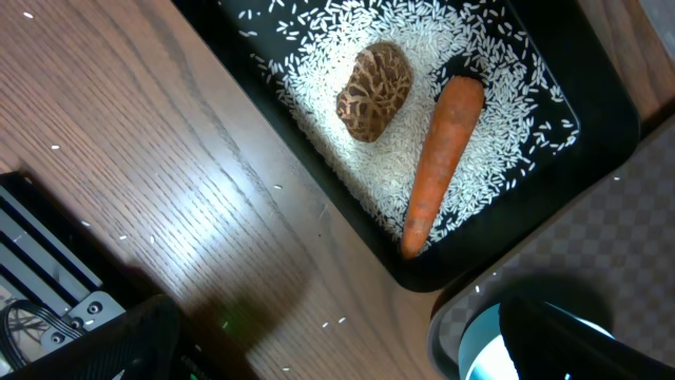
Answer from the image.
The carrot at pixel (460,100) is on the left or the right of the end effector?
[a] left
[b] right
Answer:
[b] right
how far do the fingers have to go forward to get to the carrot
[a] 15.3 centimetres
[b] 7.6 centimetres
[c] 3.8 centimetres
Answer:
[a] 15.3 centimetres
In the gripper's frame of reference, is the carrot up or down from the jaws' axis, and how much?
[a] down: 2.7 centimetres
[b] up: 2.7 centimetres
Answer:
[b] up: 2.7 centimetres
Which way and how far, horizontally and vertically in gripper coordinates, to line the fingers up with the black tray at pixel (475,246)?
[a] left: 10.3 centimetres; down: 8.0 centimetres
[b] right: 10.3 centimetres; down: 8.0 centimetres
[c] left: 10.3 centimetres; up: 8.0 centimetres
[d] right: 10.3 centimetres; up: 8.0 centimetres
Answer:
[b] right: 10.3 centimetres; down: 8.0 centimetres
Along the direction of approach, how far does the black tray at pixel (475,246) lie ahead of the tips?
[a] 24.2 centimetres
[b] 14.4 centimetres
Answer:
[b] 14.4 centimetres
